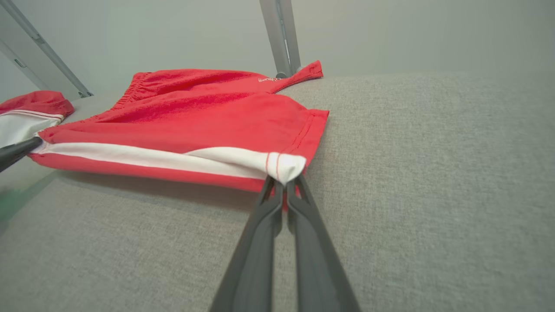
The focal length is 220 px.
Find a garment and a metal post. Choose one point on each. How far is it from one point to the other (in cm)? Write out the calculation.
Garment: pixel (194, 99), depth ≈ 26.6 cm
Metal post: pixel (280, 37), depth ≈ 55.6 cm
Gap across the image ≈ 26.4 cm
Depth gap = 55.6 − 26.6 = 29.0 cm
Total distance = √(gap across the image² + depth gap²) = √(26.4² + 29.0²) = 39.2 cm
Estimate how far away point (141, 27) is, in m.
0.65
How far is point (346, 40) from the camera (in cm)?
51.8
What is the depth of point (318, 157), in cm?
18.3
